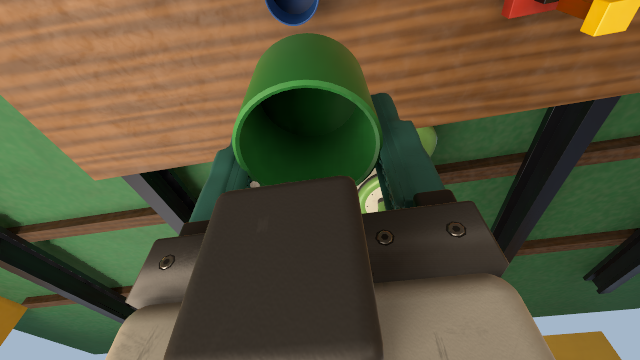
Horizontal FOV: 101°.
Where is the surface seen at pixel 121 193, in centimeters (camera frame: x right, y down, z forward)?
(-146.8, 10.0, 196.4)

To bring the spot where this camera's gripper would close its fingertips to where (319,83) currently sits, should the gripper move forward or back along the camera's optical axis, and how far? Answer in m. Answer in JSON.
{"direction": "back", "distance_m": 0.065}

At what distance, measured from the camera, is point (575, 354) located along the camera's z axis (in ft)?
15.28

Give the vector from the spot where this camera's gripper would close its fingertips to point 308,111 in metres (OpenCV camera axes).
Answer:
(-0.004, -0.008, 0.000)

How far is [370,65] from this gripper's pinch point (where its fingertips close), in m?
0.49

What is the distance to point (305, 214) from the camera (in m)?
0.05

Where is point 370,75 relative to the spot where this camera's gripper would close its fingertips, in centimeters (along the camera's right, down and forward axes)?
(11.6, -20.4, 44.3)

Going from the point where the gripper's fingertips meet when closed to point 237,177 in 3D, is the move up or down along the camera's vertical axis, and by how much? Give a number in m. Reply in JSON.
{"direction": "down", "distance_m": 0.031}

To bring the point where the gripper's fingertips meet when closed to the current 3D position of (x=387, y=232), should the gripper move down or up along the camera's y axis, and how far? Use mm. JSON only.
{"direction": "down", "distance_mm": 45}

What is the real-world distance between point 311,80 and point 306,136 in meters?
0.08

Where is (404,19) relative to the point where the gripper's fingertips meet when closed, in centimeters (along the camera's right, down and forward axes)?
(16.8, -28.3, 36.6)

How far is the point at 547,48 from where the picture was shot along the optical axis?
0.57 m

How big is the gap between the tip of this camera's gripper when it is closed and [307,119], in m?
0.008

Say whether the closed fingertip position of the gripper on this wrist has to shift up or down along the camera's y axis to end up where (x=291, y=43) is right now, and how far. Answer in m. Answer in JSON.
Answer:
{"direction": "up", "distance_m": 0.029}

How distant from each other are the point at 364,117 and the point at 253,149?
0.06m

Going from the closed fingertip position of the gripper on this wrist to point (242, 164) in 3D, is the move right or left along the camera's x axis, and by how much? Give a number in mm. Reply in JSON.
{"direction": "left", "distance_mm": 31}

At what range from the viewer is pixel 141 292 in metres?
0.07

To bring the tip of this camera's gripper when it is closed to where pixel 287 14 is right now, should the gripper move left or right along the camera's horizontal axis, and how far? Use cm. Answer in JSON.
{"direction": "left", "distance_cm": 5.8}

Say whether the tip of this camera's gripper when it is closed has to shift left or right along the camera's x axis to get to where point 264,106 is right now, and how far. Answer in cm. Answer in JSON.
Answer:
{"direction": "left", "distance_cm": 2.9}

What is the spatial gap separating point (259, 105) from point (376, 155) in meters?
0.07
